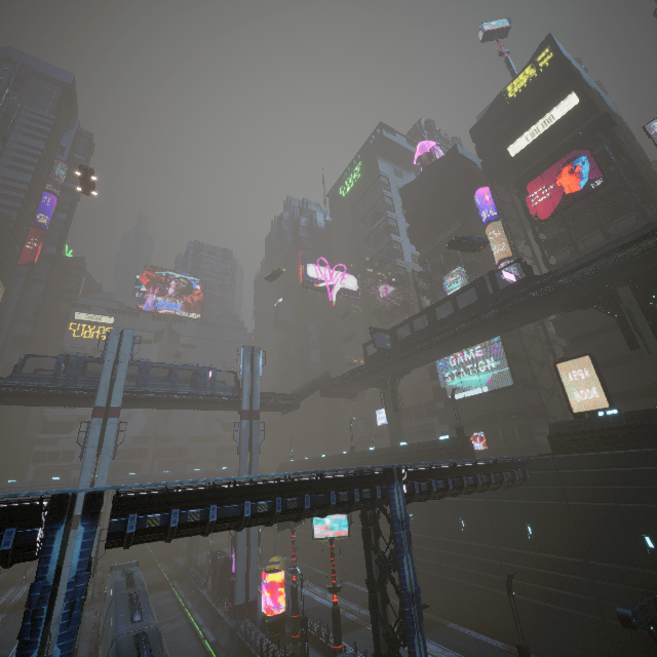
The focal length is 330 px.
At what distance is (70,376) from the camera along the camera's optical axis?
3181 cm

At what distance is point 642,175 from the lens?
31.6 meters

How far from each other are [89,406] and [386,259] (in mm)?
54128

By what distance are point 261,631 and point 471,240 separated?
1501 inches

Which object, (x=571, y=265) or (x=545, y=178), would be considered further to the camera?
(x=545, y=178)

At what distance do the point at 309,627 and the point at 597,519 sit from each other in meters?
24.0

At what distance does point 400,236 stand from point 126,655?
220 feet

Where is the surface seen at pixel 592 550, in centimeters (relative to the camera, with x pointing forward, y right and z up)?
(1998, 1608, -1352)

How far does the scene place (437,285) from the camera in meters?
47.5

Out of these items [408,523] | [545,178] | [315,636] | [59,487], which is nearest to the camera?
[408,523]

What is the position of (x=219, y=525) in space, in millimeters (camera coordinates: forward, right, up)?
(12703, -4228, -7602)

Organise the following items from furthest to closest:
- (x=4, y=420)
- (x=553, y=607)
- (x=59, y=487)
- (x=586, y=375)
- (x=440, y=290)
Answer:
(x=4, y=420) > (x=59, y=487) > (x=440, y=290) > (x=586, y=375) > (x=553, y=607)

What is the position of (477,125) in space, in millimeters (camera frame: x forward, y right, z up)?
(45625, 20745, 28159)

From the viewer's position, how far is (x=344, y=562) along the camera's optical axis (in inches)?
1547

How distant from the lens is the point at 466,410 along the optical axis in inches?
1599

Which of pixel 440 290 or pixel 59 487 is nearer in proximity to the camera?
pixel 440 290

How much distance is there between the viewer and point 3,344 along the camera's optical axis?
247 feet

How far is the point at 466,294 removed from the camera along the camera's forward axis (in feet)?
111

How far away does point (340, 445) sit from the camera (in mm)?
73688

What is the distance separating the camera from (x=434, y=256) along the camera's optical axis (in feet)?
166

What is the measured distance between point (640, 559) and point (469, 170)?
4607 centimetres

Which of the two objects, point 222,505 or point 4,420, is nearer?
point 222,505

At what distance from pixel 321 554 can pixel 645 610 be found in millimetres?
36672
